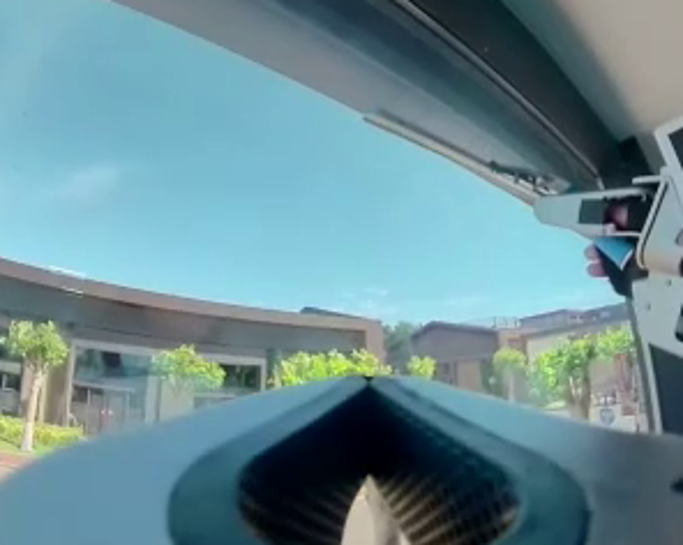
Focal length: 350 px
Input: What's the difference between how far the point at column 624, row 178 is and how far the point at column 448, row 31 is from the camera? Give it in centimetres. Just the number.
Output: 27.4
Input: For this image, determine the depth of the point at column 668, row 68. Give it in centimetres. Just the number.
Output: 41.5
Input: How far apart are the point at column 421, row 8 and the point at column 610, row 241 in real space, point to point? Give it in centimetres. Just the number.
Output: 35.3
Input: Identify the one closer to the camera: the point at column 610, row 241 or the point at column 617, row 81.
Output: point at column 610, row 241
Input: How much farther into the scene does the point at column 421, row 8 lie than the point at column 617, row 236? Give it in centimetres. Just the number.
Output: 13.6
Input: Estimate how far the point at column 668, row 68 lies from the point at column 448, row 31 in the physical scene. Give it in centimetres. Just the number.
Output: 47.7
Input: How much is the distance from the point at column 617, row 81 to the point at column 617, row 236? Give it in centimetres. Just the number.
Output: 53.6
